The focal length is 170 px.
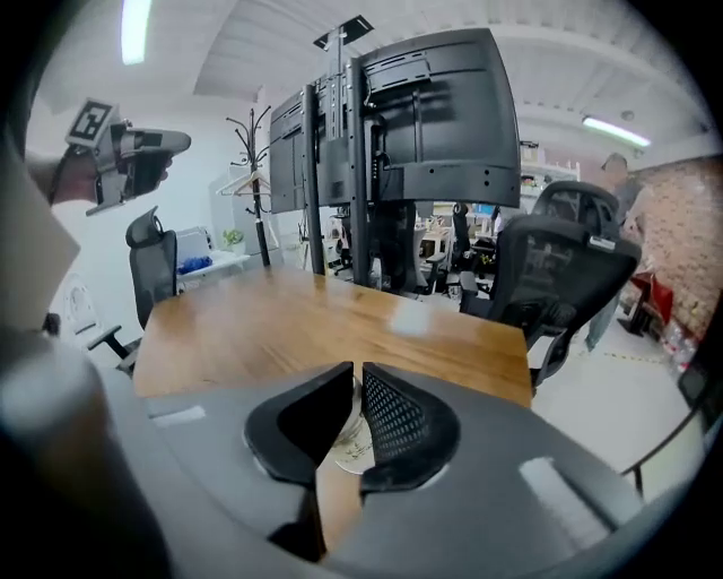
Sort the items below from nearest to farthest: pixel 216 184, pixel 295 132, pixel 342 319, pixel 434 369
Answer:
pixel 434 369, pixel 342 319, pixel 295 132, pixel 216 184

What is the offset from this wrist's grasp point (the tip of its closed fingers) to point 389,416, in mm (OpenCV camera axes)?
(21, 14, -32)

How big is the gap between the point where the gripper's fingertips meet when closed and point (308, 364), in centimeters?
17.0

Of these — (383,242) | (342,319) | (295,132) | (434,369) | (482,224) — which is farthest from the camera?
(482,224)

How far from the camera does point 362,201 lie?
46.5 cm

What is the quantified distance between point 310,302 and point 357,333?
180 millimetres

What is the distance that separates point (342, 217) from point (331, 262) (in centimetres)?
123.5

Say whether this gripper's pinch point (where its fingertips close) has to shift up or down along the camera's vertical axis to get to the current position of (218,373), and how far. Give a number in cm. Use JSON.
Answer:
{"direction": "down", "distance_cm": 8.8}

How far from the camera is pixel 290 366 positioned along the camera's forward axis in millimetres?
238

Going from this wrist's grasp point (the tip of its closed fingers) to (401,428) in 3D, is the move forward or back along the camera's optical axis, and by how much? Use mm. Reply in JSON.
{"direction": "back", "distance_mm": 41}

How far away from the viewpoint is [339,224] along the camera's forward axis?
2.034 metres

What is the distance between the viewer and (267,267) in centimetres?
78.7

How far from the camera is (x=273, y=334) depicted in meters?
0.312

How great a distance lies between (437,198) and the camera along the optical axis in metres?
0.427

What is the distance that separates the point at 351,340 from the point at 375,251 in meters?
0.905

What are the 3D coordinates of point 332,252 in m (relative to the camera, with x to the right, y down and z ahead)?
(-0.521, -0.603, 3.040)

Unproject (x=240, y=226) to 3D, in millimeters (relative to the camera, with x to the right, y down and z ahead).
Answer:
(-1089, -531, 1298)

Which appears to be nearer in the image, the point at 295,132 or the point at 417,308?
the point at 417,308

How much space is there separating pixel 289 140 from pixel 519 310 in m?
1.250

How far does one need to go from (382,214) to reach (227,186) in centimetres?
95.7

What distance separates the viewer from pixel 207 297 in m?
0.472

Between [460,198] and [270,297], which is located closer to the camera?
[460,198]

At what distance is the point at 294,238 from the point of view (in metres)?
2.120

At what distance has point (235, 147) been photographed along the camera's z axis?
128.7 cm

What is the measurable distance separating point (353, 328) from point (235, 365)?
0.222 m

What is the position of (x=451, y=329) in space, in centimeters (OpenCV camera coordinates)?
(17.7, 8.6, 30.8)

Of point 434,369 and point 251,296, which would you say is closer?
point 434,369
